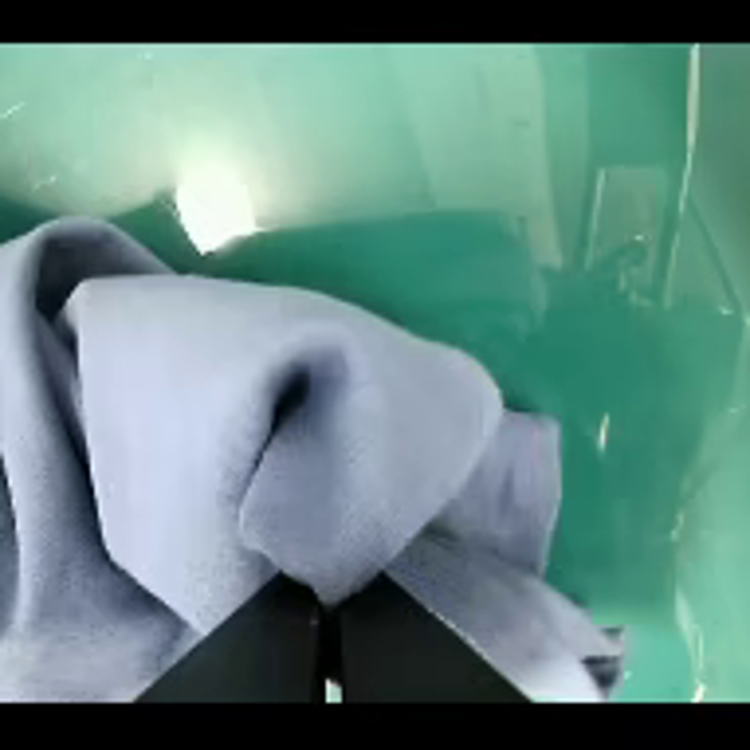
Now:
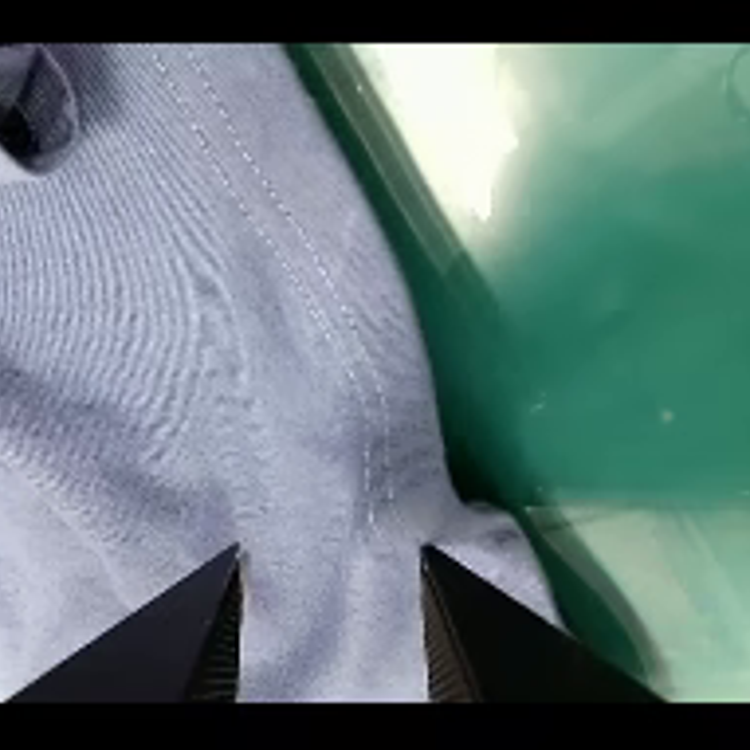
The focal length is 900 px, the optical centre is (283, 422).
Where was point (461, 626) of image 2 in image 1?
on the gripper
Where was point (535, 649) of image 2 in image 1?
on the gripper
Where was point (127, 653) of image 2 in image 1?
on the gripper
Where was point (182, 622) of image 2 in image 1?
on the gripper
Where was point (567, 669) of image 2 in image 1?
on the gripper
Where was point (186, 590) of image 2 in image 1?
on the gripper
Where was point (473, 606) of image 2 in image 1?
on the gripper
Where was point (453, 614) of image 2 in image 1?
on the gripper
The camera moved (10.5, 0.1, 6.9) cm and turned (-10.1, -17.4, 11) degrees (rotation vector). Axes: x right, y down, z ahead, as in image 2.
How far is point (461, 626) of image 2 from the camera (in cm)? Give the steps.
In image 1: it moves with the camera, so can't triangulate
Estimated depth ≈ 15.4 cm
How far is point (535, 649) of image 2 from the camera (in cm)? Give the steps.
In image 1: it moves with the camera, so can't triangulate
Estimated depth ≈ 14.0 cm
